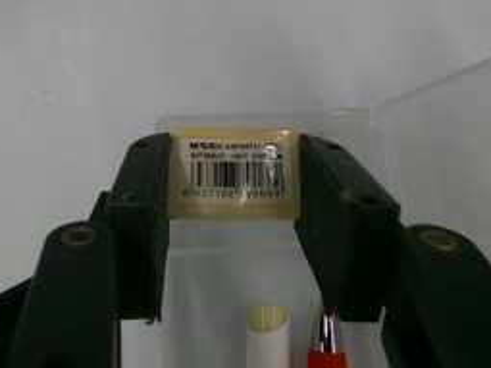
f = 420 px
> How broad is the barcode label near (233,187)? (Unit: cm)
1.3 centimeters.
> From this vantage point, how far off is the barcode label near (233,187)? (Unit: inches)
3.4 inches.
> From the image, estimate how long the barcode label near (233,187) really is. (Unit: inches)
0.9 inches.
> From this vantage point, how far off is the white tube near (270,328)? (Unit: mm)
126 millimeters.
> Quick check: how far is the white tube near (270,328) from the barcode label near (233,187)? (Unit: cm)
6.4 centimeters.
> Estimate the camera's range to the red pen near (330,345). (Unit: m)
0.128 meters.
